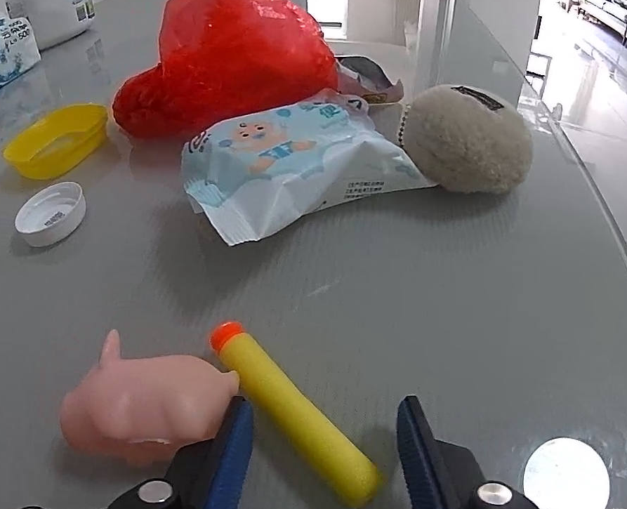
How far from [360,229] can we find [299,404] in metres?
0.09

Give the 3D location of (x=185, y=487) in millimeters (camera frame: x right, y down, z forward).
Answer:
(-27, 47, 77)

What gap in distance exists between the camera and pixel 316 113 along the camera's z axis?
18.1cm

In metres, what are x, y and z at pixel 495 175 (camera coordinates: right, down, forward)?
(0.081, -0.038, 0.182)

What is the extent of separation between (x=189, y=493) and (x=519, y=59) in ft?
8.18

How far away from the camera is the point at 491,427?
0.12 m

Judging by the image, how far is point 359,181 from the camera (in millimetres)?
186

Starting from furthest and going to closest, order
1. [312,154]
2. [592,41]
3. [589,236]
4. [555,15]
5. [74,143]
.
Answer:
[555,15] → [592,41] → [74,143] → [589,236] → [312,154]

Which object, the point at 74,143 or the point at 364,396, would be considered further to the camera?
the point at 74,143

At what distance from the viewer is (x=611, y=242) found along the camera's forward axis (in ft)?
0.61

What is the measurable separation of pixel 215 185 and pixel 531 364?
0.14 meters

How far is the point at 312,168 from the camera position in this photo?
158 millimetres

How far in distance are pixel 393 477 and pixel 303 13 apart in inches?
8.24

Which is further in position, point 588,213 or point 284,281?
point 588,213

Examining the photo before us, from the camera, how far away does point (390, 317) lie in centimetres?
15.7

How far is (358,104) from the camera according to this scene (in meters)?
0.18

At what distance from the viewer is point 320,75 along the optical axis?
21.8 cm

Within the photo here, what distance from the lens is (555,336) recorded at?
148 mm

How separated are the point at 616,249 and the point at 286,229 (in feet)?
0.55

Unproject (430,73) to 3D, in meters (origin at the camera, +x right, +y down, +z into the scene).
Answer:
(0.097, -0.157, 0.336)

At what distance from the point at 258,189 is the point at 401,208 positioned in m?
0.08

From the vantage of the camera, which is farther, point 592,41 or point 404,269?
point 592,41

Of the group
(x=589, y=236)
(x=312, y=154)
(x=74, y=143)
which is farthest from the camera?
(x=74, y=143)
